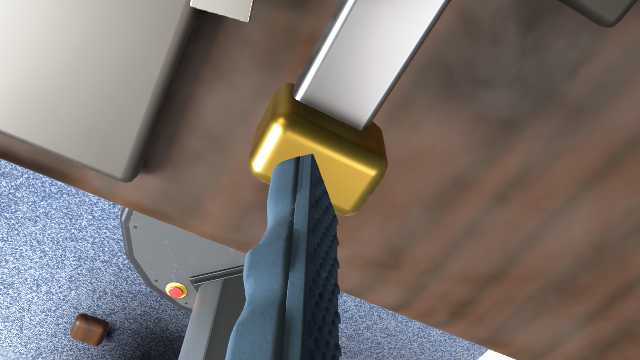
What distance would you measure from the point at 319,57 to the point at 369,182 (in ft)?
0.176

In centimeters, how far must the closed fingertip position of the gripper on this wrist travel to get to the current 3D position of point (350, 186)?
7.4

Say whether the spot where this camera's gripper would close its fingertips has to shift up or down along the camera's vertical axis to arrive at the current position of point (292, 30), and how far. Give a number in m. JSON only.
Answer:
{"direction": "up", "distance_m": 0.077}

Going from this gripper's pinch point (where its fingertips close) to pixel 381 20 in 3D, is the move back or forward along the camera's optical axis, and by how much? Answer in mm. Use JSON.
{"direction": "forward", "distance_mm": 53}

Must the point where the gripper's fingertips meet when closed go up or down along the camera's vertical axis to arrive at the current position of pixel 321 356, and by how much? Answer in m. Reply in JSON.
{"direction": "down", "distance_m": 0.030}

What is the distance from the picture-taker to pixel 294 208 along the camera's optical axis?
11.4 cm

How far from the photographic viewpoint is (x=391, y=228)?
0.329 meters

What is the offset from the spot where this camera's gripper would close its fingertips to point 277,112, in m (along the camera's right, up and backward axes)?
(-0.019, 0.028, -0.063)

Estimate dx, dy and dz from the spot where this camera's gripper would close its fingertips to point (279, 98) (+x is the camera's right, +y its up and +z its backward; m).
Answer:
(-0.019, 0.035, -0.074)

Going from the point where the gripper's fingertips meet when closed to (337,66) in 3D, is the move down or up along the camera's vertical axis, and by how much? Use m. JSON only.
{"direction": "up", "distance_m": 0.046}

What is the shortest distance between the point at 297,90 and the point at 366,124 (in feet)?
0.106

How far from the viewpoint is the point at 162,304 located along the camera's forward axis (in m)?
1.509

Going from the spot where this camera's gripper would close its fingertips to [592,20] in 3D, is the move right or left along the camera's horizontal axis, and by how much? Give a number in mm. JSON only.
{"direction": "right", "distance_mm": 120}

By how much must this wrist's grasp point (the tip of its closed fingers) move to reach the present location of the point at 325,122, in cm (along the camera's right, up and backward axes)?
(0.0, 2.4, -6.9)

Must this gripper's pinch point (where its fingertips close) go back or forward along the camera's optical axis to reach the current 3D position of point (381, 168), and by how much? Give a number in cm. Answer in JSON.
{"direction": "forward", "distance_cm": 7.1}

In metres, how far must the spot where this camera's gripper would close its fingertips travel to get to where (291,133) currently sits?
0.065

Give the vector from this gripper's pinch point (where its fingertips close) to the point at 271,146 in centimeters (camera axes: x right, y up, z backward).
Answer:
(-2.1, 1.4, -6.4)

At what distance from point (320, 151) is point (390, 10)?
0.059 meters

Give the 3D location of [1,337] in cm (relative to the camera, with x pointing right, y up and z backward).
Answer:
(-99.9, -49.4, -160.5)

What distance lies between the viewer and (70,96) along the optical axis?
0.265 metres
